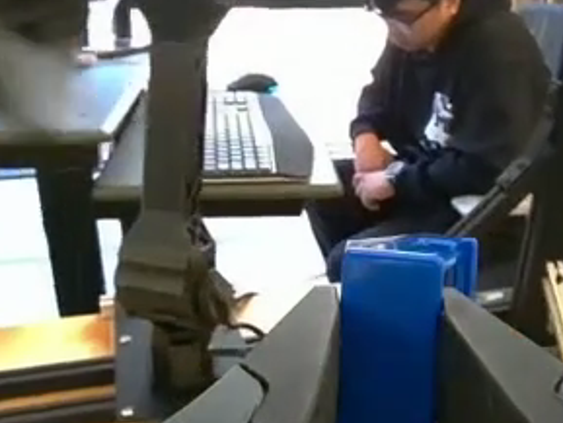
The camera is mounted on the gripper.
Going straight from the surface at (378,402) to the surface at (318,69) covers 325 centimetres.
Seen from the camera, of the surface at (45,145) and the surface at (369,406) the further one is the surface at (45,145).
From the surface at (413,279) to the surface at (78,310) it is 99 centimetres.
The depth offset of the surface at (318,69) relative to the surface at (378,402) is 315 centimetres.
From the surface at (45,145) to the surface at (334,322) it is 87 centimetres.
